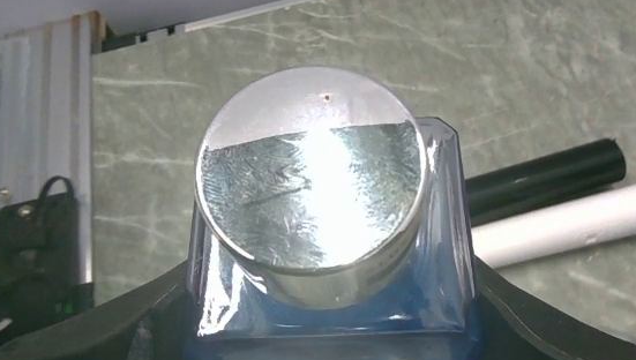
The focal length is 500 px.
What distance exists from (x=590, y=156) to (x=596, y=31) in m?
0.146

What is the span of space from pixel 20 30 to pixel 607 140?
565 mm

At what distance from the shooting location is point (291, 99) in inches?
3.01

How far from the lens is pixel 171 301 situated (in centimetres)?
9.9

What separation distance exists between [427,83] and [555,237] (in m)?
0.174

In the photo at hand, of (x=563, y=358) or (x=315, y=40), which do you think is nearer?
(x=563, y=358)

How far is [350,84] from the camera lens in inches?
3.01

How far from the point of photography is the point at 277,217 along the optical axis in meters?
0.069

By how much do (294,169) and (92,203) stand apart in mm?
424

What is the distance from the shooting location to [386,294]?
0.300 ft

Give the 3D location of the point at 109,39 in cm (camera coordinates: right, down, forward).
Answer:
(-21.6, -14.5, 54.0)

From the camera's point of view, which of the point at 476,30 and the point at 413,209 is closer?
the point at 413,209

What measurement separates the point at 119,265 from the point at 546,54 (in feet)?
1.336

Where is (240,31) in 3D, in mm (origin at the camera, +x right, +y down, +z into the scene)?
(-74, -144, 496)

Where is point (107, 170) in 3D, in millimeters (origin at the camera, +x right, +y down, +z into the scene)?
(-186, -8, 461)

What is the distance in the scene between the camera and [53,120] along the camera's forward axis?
48.9 cm

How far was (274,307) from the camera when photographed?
0.093 metres

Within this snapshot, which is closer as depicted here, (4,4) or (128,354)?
(128,354)

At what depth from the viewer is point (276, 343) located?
9.3cm

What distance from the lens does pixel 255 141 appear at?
7.4 cm

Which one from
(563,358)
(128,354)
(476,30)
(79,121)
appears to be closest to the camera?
(563,358)

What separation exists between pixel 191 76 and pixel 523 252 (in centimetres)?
33.5

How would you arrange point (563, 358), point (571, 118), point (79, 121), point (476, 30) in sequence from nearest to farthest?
point (563, 358) → point (571, 118) → point (476, 30) → point (79, 121)
